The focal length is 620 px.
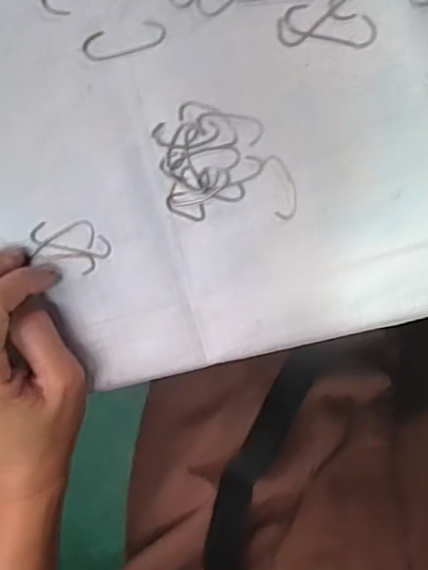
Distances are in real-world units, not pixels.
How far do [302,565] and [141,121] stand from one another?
24.8cm

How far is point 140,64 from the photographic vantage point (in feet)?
0.991

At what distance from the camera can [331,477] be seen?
0.378m

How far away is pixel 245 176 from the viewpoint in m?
0.308

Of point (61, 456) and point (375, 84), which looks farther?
point (61, 456)

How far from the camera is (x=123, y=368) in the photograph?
33.3 centimetres

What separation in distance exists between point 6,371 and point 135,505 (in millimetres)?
170

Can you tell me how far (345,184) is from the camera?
0.304 meters

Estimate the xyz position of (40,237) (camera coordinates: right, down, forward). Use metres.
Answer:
(-0.090, -0.025, 0.325)

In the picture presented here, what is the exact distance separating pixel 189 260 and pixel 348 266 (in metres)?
0.082

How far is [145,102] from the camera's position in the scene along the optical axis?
12.05 inches

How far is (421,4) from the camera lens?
282 mm

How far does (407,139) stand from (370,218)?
0.043 m

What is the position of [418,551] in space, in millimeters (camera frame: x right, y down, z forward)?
(110, 143, 331)

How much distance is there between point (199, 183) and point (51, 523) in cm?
19.2

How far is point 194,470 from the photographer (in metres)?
0.379

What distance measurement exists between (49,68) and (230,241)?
124mm

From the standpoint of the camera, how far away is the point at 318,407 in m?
0.418

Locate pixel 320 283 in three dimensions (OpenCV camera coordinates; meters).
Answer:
(0.055, -0.001, 0.313)

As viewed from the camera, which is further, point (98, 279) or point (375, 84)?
point (98, 279)
